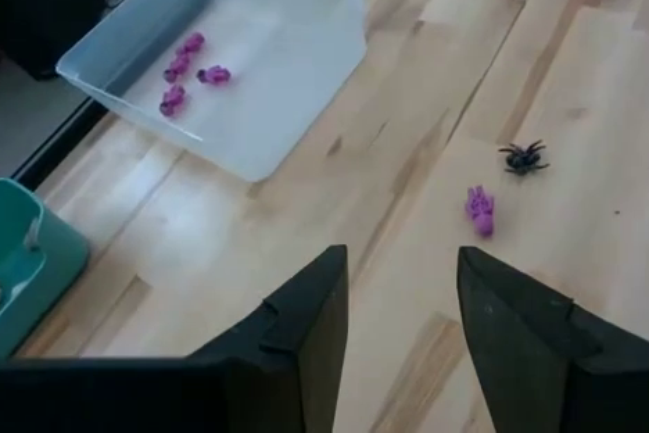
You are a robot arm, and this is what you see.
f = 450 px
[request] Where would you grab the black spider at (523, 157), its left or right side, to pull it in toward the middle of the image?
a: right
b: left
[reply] b
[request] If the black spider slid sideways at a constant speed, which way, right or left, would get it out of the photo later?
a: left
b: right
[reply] a
